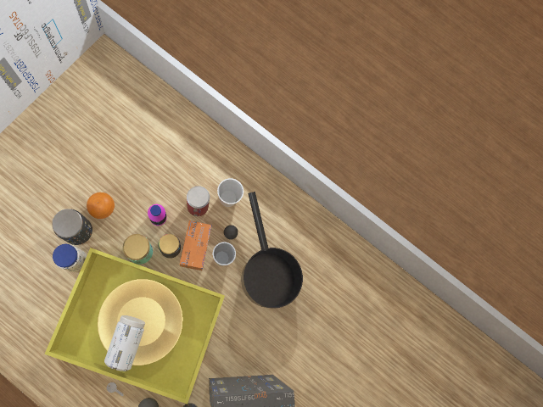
which farther point (56, 252) vs the cup near (224, 253): the cup near (224, 253)
the bottle near (157, 214) depth value: 4.3 ft
the can near (137, 248) depth (from camera): 4.2 ft
